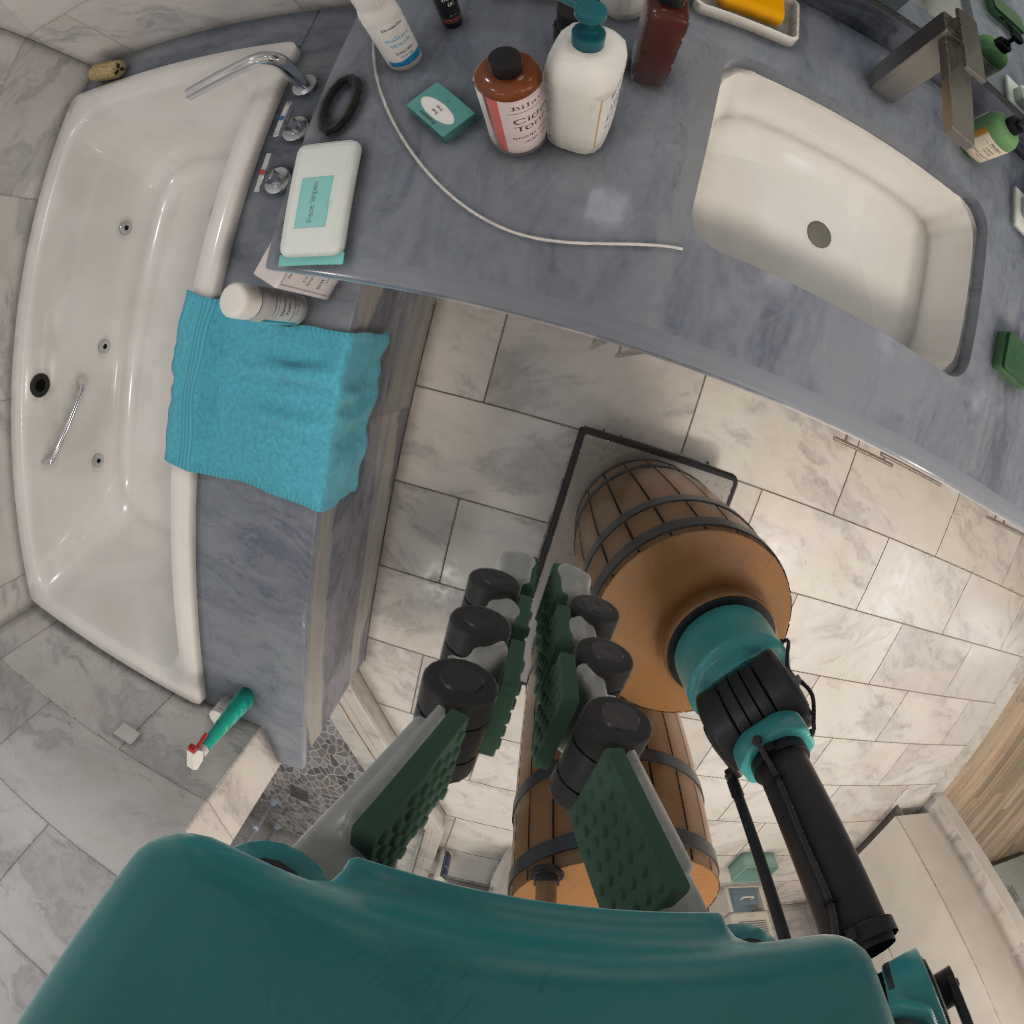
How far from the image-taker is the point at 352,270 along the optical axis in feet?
1.710

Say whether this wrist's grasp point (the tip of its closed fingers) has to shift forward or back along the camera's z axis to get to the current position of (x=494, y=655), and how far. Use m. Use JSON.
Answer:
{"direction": "back", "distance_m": 0.046}

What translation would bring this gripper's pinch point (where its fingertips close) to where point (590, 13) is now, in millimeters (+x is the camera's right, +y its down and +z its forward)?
(54, -422, 84)

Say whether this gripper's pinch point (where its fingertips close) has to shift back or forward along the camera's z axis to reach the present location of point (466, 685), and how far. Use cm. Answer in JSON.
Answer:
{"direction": "back", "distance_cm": 6.1}

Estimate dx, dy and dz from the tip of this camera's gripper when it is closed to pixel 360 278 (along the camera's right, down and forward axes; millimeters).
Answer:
(-193, -317, 379)

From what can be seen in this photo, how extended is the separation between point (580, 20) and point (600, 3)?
0.080ft

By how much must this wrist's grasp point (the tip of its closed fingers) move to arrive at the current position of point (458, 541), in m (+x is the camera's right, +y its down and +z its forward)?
(-0.178, 0.063, 1.389)

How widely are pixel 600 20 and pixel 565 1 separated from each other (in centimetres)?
3.5

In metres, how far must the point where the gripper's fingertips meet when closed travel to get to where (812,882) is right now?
0.436

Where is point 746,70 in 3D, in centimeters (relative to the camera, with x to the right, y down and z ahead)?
(32.3, -60.9, 41.0)

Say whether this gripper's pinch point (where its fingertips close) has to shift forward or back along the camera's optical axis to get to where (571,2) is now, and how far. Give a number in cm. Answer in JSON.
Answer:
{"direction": "forward", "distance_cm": 8.3}

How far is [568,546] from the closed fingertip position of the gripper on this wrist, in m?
1.202

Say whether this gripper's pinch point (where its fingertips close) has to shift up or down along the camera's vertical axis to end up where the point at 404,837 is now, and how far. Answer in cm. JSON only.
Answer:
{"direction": "down", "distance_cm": 2.2}

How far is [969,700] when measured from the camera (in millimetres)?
1581

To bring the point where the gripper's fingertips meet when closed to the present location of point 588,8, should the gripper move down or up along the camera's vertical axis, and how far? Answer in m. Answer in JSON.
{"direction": "up", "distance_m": 0.429}

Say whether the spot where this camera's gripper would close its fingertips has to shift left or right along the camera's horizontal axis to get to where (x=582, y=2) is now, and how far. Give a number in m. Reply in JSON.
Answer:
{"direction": "right", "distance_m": 0.049}

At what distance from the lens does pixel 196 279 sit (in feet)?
2.488

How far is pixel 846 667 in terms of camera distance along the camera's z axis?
1.564 metres

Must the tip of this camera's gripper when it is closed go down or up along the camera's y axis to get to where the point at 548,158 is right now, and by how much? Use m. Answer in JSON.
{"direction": "up", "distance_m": 0.448}

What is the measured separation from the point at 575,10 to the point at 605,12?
2.4 cm
